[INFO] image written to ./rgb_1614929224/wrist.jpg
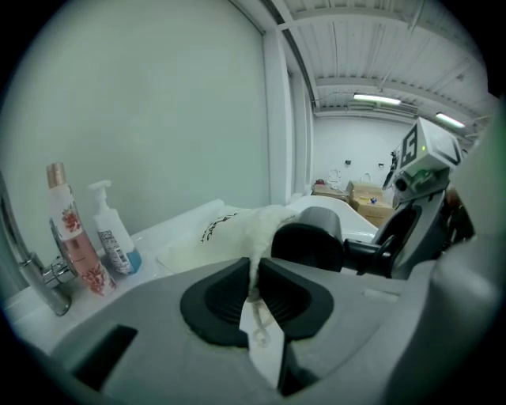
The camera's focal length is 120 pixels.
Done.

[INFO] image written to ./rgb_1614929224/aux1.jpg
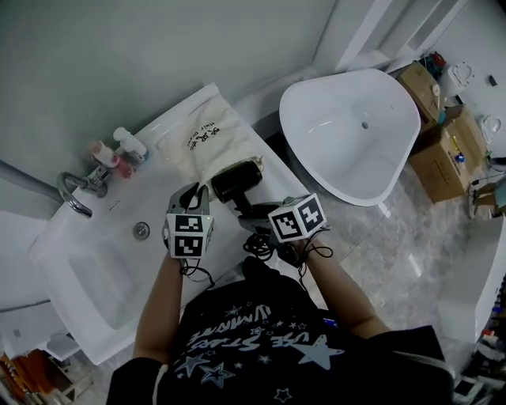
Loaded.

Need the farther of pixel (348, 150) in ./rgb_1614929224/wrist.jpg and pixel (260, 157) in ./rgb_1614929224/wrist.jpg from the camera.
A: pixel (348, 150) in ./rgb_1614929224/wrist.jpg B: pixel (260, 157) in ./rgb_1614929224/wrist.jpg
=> A: pixel (348, 150) in ./rgb_1614929224/wrist.jpg
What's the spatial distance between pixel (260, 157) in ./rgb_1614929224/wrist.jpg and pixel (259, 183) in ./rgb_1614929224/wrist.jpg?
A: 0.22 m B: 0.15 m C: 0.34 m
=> A: 0.22 m
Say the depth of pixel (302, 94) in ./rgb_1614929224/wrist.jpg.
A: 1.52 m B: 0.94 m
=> A: 1.52 m
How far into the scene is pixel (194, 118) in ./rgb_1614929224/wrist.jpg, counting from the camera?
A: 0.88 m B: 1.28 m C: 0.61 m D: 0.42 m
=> D: 0.42 m
